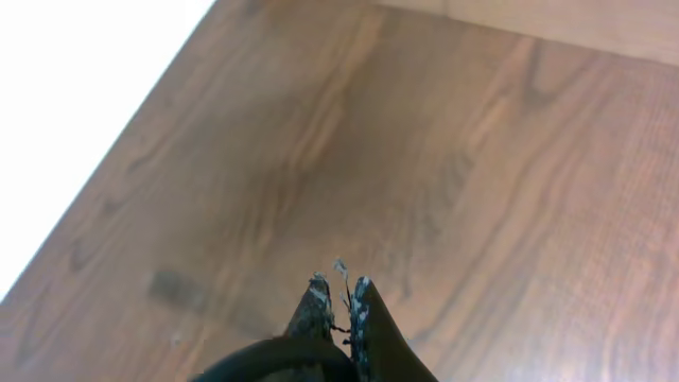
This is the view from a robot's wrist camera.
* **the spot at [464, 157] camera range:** 39 centimetres
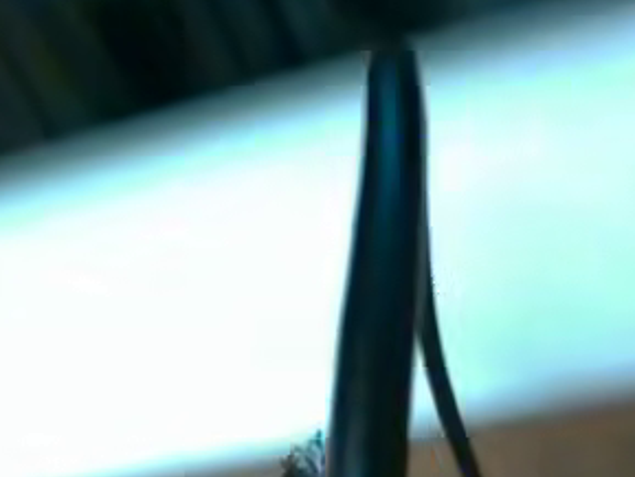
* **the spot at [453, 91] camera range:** 52 centimetres
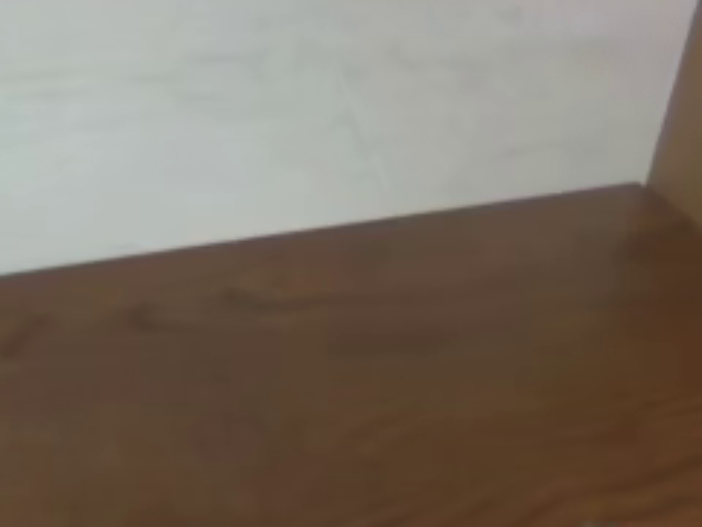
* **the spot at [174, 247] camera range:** 74 centimetres
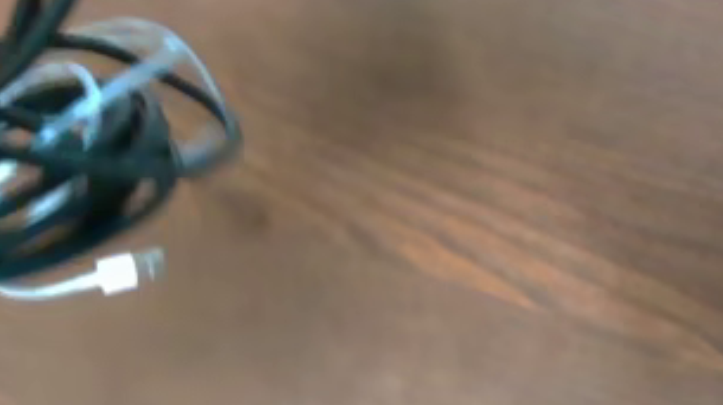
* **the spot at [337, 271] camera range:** 38 centimetres
